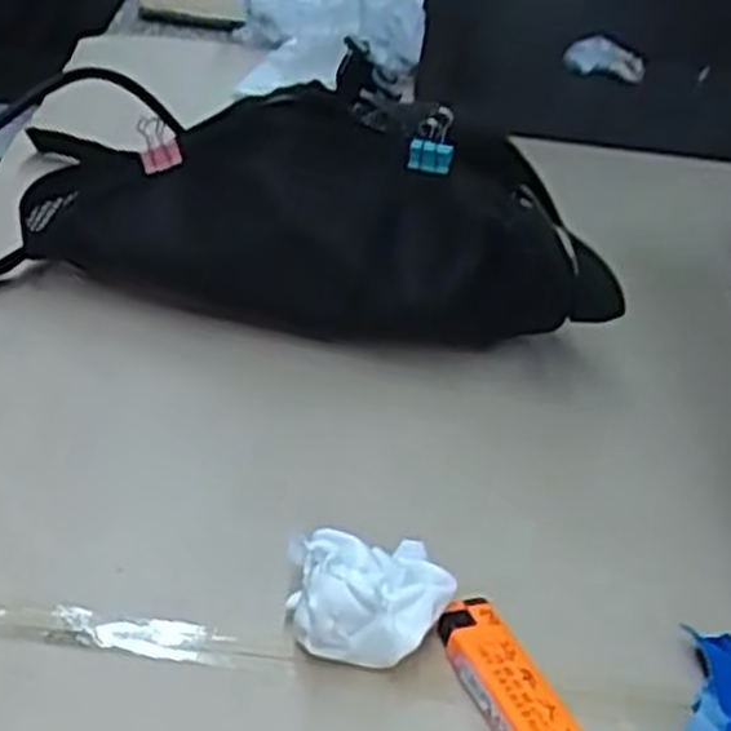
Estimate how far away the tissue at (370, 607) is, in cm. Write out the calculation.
Edge pixels: (287, 598), (452, 598)
Physical size ≈ 5.7 cm
Size in the image = 452 - 287 = 165 px
Focal length ≈ 1040 px
Depth = focal length · physical size / size in the image = 1040 · 5.7 / 165 = 35.9 cm
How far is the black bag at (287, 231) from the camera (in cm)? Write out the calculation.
Edge pixels: (32, 143), (615, 278)
Physical size ≈ 30.5 cm
Size in the image = √((615 - 32)² + (278 - 143)²) = 598 px
Depth = focal length · physical size / size in the image = 1040 · 30.5 / 598 = 53.0 cm
